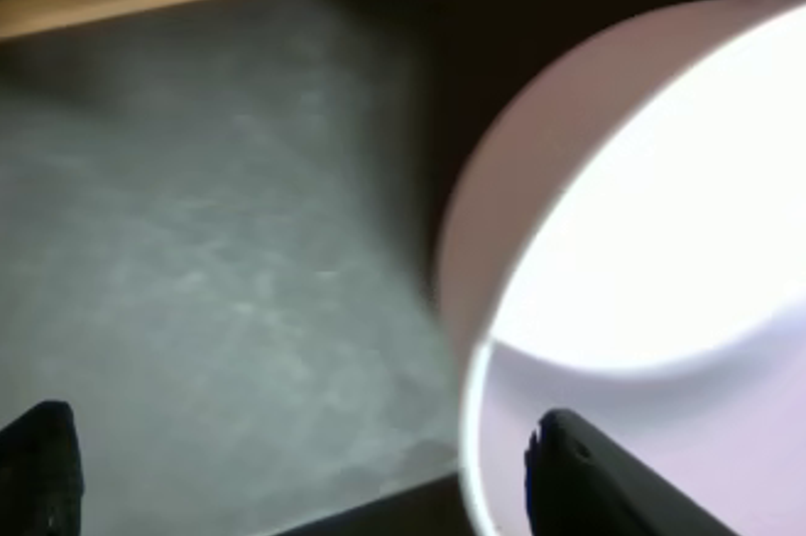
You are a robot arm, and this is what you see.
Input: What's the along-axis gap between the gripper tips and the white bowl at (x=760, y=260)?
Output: 7.4 centimeters from the fingertips.
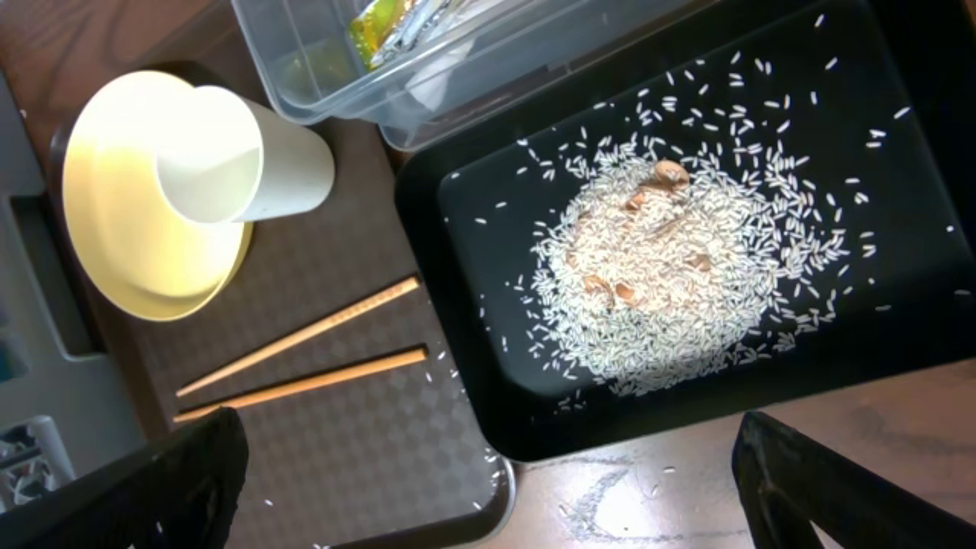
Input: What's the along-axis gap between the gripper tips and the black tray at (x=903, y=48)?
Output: 18.6 centimeters from the fingertips.
